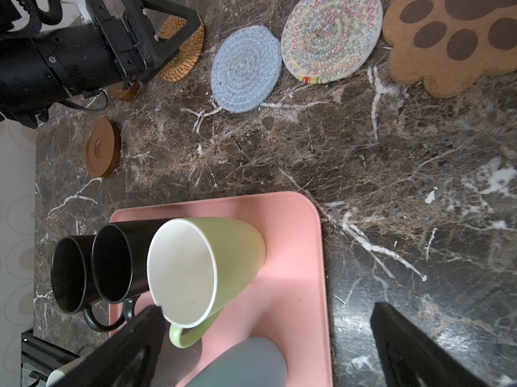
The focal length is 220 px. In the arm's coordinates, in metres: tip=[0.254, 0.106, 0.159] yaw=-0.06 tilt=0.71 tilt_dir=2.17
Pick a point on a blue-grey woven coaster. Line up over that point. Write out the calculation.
Blue-grey woven coaster: pixel (247, 58)
Going straight down, the gripper lands at: (332, 253)
Offset right in the picture ≈ -0.099 m
Offset up in the picture ≈ 0.224 m
Picture right, in the arm's axes = (cos(yaw), sin(yaw)) = (cos(-0.06), sin(-0.06)) = (0.998, -0.060)
Picture up, in the arm's axes = (-sin(yaw), cos(yaw)) = (0.060, 0.998)
Move = offset right · picture right + offset up · picture up = -0.099 · (0.998, -0.060) + 0.224 · (0.060, 0.998) = (-0.085, 0.229) m
New position = tip + move = (0.254, 0.106) + (-0.085, 0.229) = (0.169, 0.335) m
Distance to move = √((-0.085)² + 0.229²) = 0.244 m
Lined up to begin with (within 0.02 m)? 0.244 ≥ 0.02, so no
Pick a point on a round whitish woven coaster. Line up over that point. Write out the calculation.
Round whitish woven coaster: pixel (332, 30)
Going straight down, the gripper lands at: (332, 253)
Offset right in the picture ≈ 0.007 m
Offset up in the picture ≈ 0.222 m
Picture right, in the arm's axes = (cos(yaw), sin(yaw)) = (cos(-0.06), sin(-0.06)) = (0.998, -0.060)
Picture up, in the arm's axes = (-sin(yaw), cos(yaw)) = (0.060, 0.998)
Move = offset right · picture right + offset up · picture up = 0.007 · (0.998, -0.060) + 0.222 · (0.060, 0.998) = (0.020, 0.221) m
New position = tip + move = (0.254, 0.106) + (0.020, 0.221) = (0.274, 0.327) m
Distance to move = √(0.020² + 0.221²) = 0.222 m
Lined up to begin with (within 0.02 m)? 0.222 ≥ 0.02, so no
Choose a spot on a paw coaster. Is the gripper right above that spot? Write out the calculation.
Paw coaster: pixel (454, 41)
Going straight down, the gripper lands at: (332, 253)
Offset right in the picture ≈ 0.107 m
Offset up in the picture ≈ 0.177 m
Picture right, in the arm's axes = (cos(yaw), sin(yaw)) = (cos(-0.06), sin(-0.06)) = (0.998, -0.060)
Picture up, in the arm's axes = (-sin(yaw), cos(yaw)) = (0.060, 0.998)
Move = offset right · picture right + offset up · picture up = 0.107 · (0.998, -0.060) + 0.177 · (0.060, 0.998) = (0.117, 0.170) m
New position = tip + move = (0.254, 0.106) + (0.117, 0.170) = (0.371, 0.276) m
Distance to move = √(0.117² + 0.170²) = 0.206 m
Lined up (within 0.02 m)? 0.206 ≥ 0.02, so no
